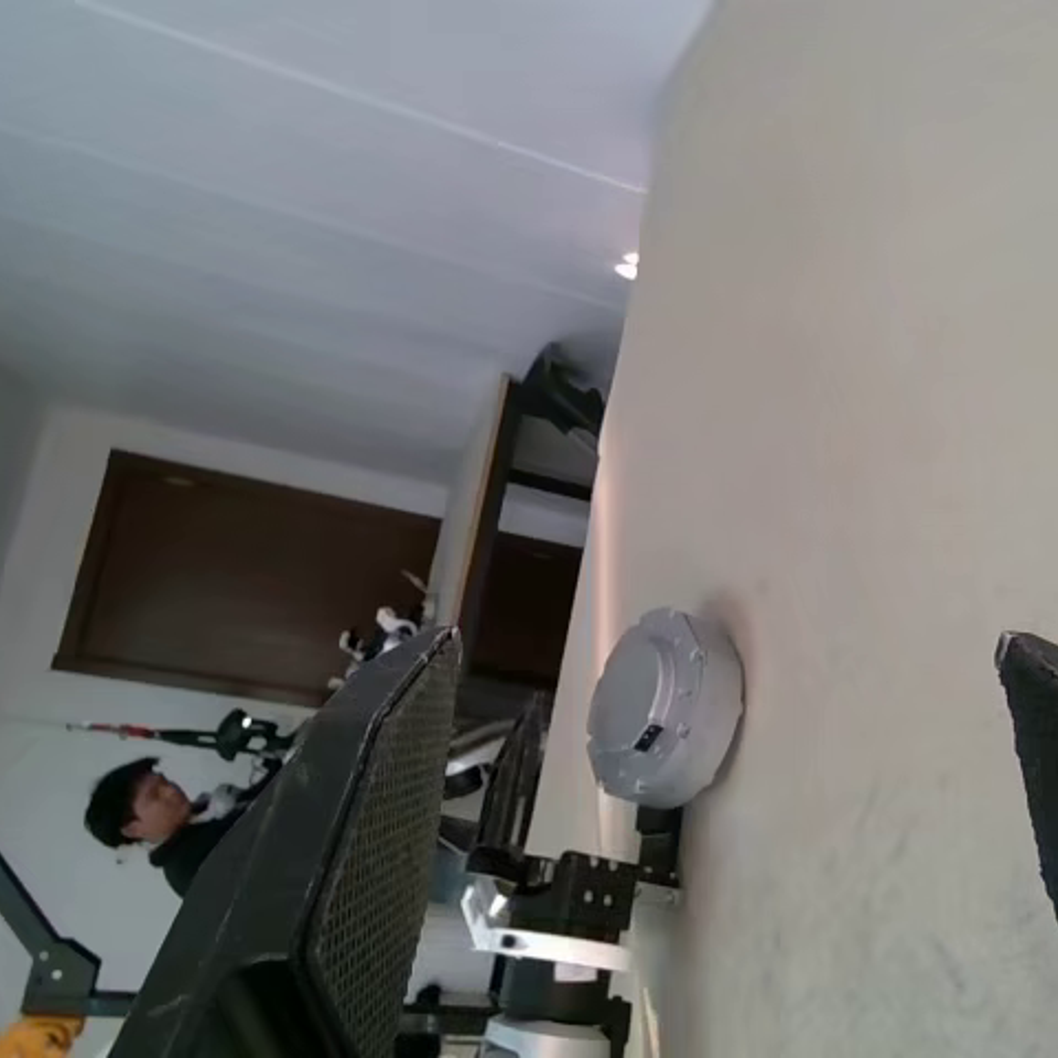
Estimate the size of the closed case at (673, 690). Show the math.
True span ≈ 9.0 cm
Edges: (629, 801), (704, 615)
Span in the image = √((704 − 629)² + (801 − 615)²) = 201 px
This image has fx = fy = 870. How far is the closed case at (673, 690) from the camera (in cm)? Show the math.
Distance = focal length × true span / span in the image = 870 × 9.0 / 201 = 39.0 cm
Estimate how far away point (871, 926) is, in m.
0.249
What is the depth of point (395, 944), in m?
0.077
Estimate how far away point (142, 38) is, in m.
0.906
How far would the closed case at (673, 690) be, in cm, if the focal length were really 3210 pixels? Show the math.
Distance = focal length × true span / span in the image = 3210 × 9.0 / 201 = 143.7 cm
